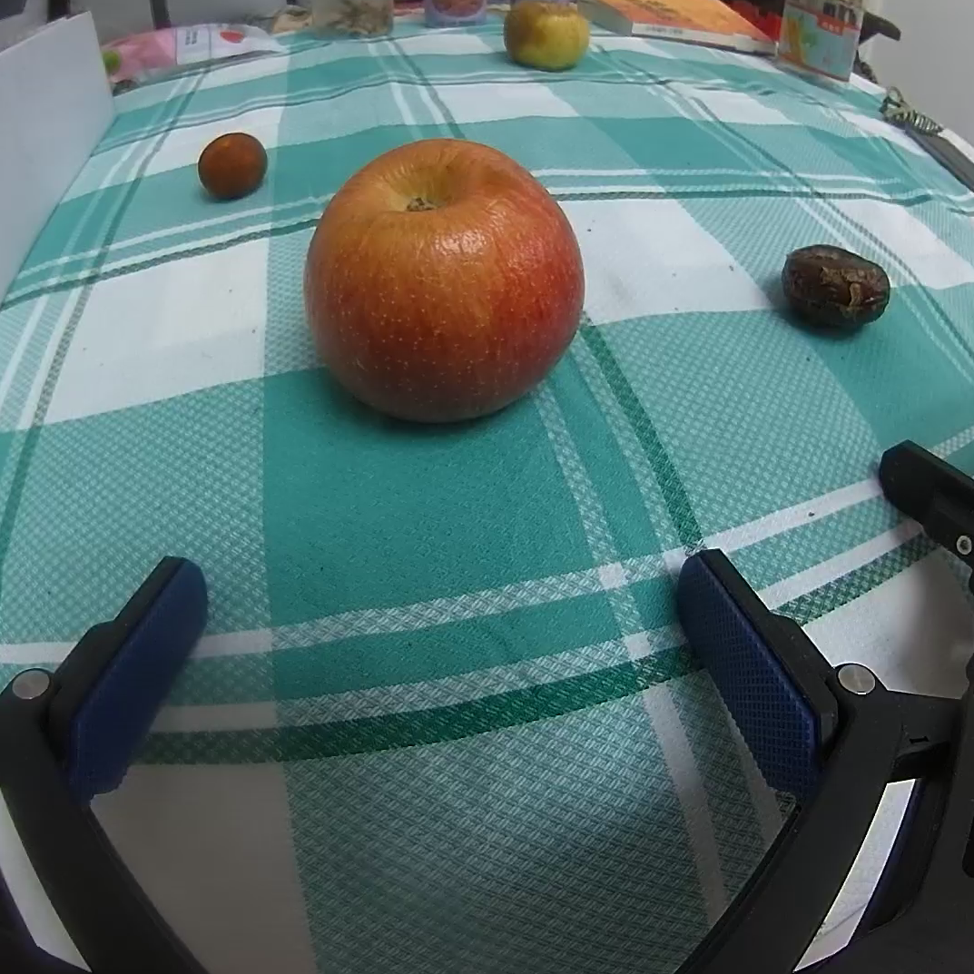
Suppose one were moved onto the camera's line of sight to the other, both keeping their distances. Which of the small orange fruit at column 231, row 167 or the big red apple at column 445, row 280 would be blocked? the small orange fruit
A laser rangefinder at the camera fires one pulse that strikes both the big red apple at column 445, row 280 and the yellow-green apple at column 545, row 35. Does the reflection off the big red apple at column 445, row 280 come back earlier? yes
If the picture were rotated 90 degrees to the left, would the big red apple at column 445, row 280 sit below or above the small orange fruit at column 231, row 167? above
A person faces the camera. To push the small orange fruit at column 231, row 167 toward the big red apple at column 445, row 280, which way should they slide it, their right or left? left
